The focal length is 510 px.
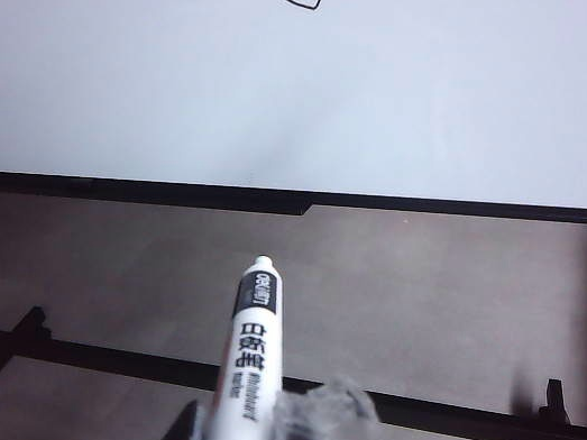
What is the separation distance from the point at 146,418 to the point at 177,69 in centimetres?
95.1

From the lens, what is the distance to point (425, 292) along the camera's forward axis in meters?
1.37

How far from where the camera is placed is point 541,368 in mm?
1133

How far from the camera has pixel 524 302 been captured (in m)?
1.29

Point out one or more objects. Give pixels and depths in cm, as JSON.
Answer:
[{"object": "marker pen", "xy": [247, 384], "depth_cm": 11.1}]

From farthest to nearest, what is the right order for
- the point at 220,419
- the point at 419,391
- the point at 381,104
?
the point at 419,391 > the point at 381,104 > the point at 220,419

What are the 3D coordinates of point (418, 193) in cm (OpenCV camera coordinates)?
(12.3, -2.6, 50.2)

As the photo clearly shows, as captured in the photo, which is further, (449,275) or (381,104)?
(449,275)

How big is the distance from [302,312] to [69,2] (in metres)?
1.02

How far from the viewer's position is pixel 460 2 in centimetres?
39.1

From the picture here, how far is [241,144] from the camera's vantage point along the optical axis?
1.741 ft

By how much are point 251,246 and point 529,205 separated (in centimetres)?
122.9

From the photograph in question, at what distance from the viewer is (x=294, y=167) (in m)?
0.53

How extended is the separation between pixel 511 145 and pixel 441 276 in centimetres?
100.7

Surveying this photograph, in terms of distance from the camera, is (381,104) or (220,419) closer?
(220,419)

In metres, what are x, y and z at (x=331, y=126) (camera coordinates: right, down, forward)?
(0.036, -0.090, 0.486)

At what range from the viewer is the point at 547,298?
1291mm

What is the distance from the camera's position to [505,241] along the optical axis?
147.8 centimetres
